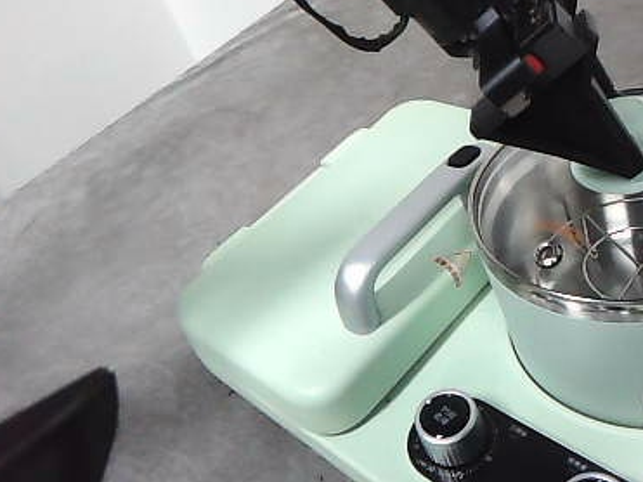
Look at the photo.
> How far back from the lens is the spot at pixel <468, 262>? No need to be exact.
Roughly 46 cm
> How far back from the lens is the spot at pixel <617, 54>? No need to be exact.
Roughly 69 cm
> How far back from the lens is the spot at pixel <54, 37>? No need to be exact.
Roughly 162 cm
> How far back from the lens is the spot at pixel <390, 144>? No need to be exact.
Roughly 56 cm
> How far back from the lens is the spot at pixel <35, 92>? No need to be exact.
Roughly 165 cm
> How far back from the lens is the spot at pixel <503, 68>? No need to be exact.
Roughly 32 cm
